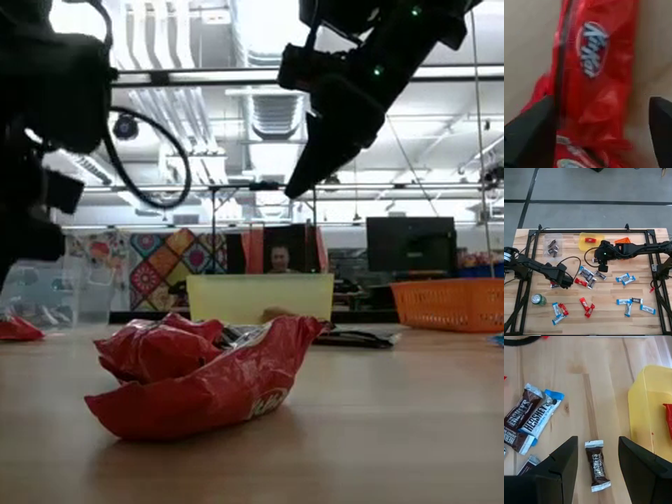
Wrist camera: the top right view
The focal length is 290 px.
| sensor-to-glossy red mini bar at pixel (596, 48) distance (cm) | 11.2 |
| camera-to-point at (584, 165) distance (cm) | 13.1 |
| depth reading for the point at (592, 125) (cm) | 11.5 |
